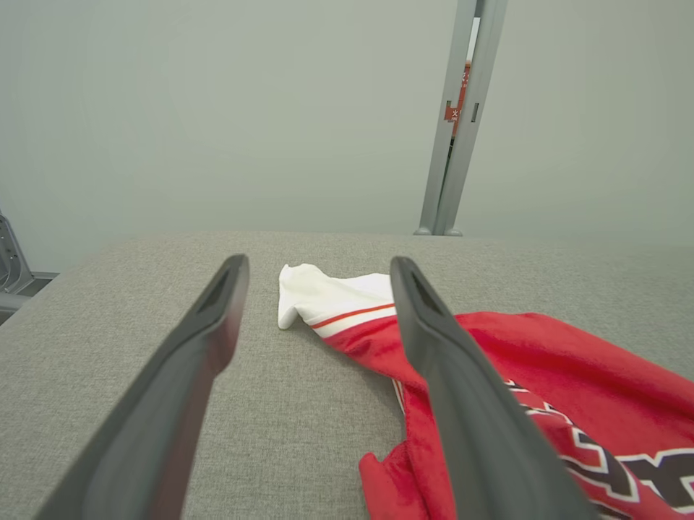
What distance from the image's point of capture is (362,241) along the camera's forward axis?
449mm

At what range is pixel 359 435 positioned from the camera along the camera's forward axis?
0.22 m

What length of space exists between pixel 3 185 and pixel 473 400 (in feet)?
3.38

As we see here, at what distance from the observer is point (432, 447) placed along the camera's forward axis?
7.58 inches

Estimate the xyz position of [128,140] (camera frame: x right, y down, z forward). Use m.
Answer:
(-0.443, -0.244, 0.661)

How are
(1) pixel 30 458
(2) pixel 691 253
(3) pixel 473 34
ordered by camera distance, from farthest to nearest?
(3) pixel 473 34
(2) pixel 691 253
(1) pixel 30 458

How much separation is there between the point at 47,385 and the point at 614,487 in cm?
34.0

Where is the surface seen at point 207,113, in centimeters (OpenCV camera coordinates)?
(-26.8, -28.4, 64.6)

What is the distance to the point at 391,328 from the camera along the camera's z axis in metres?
0.25

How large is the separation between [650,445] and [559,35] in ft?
2.18

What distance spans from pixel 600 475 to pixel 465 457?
141 millimetres

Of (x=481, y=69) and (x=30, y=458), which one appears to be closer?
(x=30, y=458)

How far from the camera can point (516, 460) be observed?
5.8cm

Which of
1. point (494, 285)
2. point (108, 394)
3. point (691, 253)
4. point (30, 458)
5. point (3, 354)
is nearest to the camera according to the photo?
point (30, 458)

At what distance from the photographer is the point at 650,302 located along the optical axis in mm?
367

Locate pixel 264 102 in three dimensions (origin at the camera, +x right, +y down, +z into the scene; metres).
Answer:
(-0.155, -0.299, 0.643)

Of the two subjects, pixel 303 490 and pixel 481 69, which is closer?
pixel 303 490

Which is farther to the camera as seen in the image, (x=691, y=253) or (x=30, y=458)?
(x=691, y=253)

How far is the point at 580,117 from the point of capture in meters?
0.69

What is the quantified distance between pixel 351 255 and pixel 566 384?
0.765 ft

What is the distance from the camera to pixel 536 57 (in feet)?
2.07

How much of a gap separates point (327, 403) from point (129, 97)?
27.10 inches

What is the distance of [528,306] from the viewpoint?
1.126 ft
